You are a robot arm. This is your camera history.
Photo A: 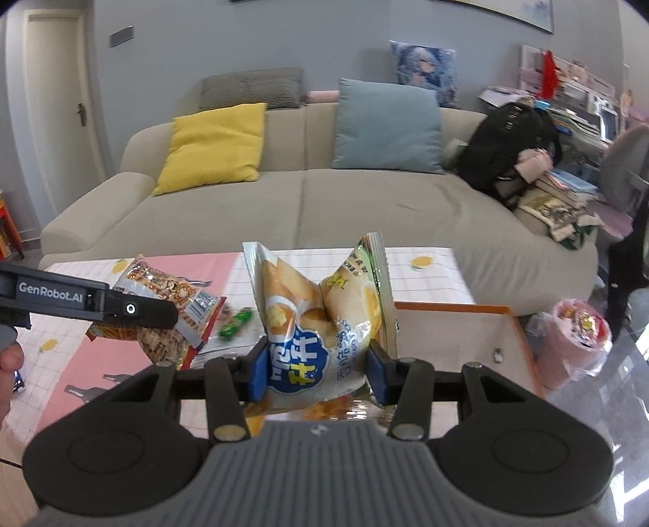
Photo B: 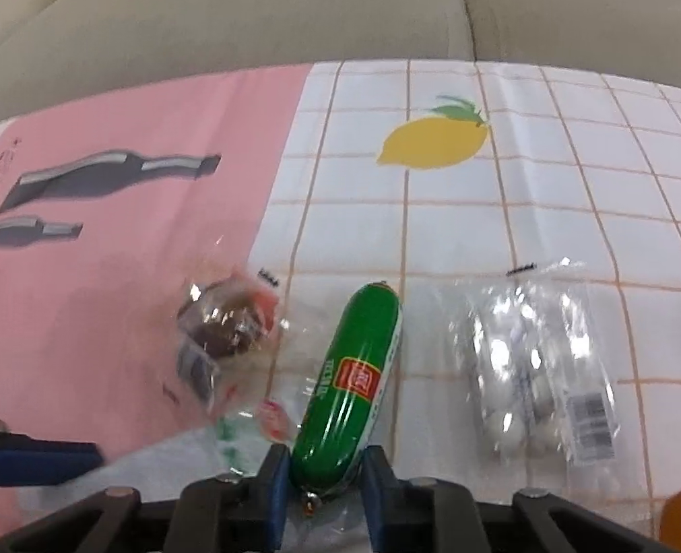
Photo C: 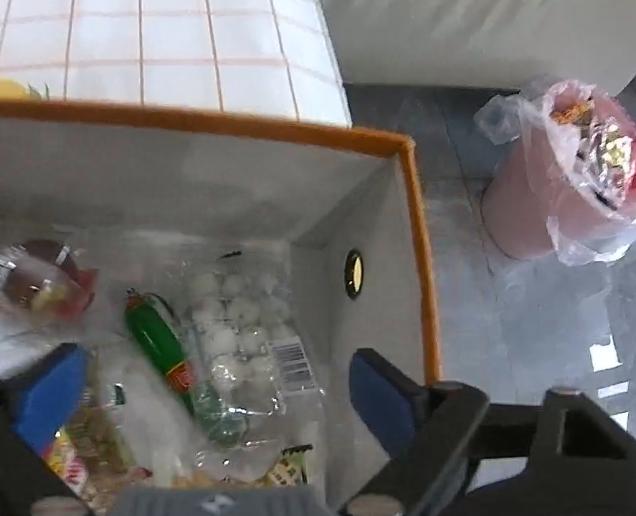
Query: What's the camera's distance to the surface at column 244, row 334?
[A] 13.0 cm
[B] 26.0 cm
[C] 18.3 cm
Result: B
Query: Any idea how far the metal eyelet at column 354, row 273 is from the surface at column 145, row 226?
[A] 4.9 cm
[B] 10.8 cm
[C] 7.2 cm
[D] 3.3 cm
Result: B
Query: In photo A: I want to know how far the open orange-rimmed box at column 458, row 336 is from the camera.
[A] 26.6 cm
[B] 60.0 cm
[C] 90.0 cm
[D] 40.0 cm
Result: D
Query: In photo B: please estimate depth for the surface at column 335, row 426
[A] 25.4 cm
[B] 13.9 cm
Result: B
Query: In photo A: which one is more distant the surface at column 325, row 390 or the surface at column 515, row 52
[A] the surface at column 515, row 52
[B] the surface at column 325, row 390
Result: A
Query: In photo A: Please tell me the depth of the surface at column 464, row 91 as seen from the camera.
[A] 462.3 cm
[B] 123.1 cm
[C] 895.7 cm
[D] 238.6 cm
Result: B
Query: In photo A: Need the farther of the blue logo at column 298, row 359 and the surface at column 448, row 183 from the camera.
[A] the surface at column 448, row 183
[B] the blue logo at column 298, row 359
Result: A
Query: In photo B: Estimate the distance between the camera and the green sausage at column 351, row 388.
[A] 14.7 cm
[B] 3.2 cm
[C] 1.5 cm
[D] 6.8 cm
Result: A
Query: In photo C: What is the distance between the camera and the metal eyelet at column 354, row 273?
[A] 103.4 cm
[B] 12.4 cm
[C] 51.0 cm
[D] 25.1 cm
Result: D
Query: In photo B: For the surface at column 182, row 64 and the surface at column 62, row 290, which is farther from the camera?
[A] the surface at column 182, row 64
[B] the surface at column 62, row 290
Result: A
